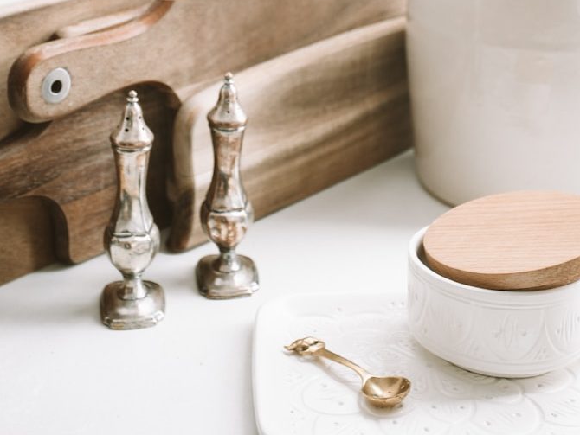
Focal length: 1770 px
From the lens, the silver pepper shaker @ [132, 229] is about 101.7 centimetres away.
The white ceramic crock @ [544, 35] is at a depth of 107.5 centimetres.
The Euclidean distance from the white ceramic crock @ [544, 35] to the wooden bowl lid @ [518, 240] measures 15.7 centimetres.
